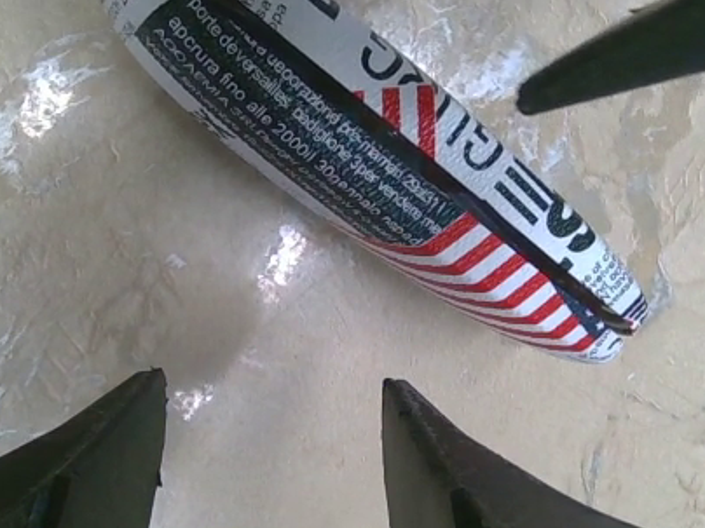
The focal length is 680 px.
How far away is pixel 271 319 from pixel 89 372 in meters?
0.054

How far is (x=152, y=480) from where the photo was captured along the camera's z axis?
133 millimetres

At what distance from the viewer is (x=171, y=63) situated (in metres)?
0.134

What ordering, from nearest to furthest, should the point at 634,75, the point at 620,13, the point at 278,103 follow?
the point at 634,75, the point at 278,103, the point at 620,13

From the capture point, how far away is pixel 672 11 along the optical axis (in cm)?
8.8

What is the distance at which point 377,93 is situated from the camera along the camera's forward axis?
0.139 m

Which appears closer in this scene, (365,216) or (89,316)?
(365,216)

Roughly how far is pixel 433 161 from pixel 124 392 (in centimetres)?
7.9

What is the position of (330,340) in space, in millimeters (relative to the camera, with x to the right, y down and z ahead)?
(-7, 24, 210)

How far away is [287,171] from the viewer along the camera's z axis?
14.9cm

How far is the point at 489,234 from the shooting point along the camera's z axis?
155 millimetres

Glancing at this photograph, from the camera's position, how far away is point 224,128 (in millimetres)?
146

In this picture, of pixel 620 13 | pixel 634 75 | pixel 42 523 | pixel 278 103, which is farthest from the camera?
pixel 620 13

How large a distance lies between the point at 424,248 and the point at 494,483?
7.2 cm

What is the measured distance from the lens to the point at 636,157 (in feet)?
0.800

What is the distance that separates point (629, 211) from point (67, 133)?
18.7cm

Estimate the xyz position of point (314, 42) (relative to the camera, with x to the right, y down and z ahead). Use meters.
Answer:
(-0.007, -0.043, 0.133)

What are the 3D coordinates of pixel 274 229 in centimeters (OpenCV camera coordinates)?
(-2.3, -1.0, 19.9)

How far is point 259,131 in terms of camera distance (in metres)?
0.139

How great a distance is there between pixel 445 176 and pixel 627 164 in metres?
0.122

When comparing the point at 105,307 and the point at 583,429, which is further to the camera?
the point at 583,429

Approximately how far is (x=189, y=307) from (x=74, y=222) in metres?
0.039

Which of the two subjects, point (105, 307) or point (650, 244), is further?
point (650, 244)
